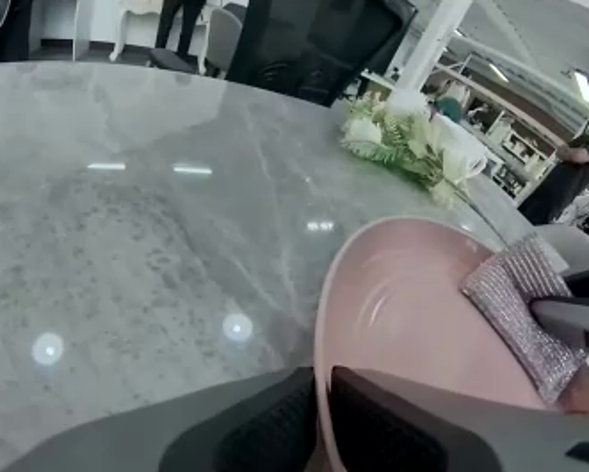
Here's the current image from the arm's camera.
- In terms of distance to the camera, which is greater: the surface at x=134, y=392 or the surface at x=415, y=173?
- the surface at x=415, y=173
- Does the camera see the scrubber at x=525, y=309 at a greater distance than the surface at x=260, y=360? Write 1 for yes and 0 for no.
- 1
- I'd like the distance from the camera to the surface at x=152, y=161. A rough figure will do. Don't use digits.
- nineteen centimetres
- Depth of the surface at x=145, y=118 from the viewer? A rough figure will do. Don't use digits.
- twenty-three centimetres
